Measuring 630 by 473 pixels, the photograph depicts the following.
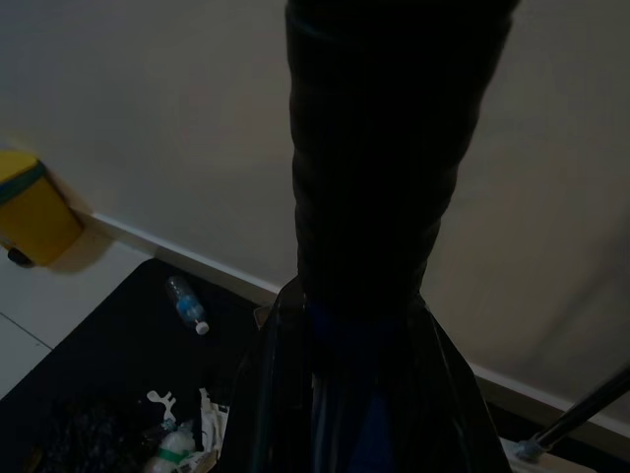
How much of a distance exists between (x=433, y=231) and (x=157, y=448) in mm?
880

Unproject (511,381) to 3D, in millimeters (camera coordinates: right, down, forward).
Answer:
(348, 262, 710)

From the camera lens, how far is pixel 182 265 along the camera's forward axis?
3.648ft

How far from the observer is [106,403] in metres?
0.797

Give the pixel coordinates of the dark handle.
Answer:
[379,176]

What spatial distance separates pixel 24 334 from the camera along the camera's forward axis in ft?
3.504

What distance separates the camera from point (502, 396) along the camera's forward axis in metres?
0.737

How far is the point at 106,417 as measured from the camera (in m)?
0.756

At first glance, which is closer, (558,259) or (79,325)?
(558,259)

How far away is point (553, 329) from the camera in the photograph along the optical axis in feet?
1.854

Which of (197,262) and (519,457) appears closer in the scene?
(519,457)

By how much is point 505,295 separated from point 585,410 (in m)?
0.162

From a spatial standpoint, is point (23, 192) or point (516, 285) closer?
point (516, 285)

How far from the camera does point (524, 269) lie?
514 millimetres

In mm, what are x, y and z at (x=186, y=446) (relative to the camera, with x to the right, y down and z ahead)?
(-248, 405, 758)

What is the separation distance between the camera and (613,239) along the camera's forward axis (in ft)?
1.389

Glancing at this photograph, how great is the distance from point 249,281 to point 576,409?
0.679m

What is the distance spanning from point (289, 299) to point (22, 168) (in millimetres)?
1308
